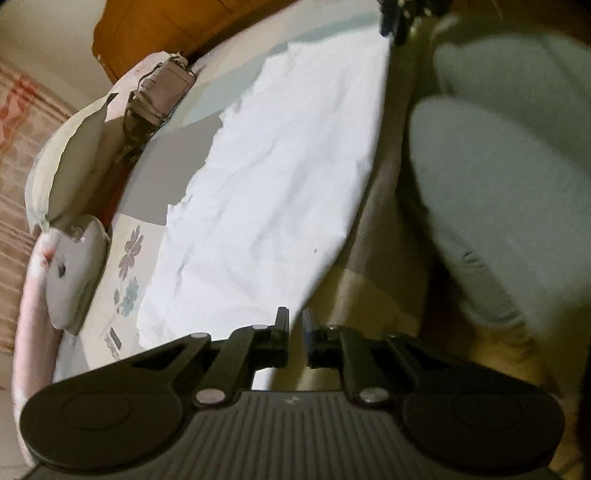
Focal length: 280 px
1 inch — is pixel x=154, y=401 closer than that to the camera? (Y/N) N.
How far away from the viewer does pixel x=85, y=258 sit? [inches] About 21.1 inches.
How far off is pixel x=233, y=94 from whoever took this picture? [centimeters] About 47.0 centimeters.
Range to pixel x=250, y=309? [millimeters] About 224 millimeters.
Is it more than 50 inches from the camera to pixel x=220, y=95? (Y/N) N.
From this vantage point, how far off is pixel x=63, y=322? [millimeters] About 499 millimeters.
